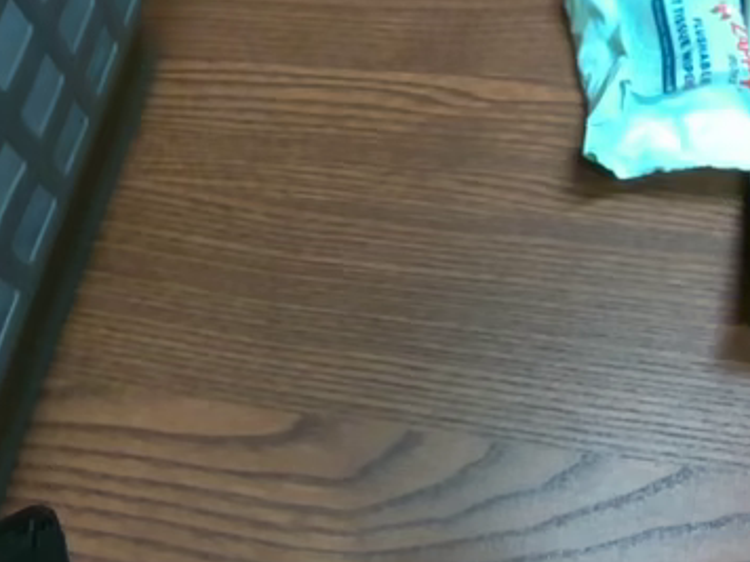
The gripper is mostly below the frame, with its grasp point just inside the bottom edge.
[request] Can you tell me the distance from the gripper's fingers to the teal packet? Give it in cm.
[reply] Approximately 21.1 centimeters.
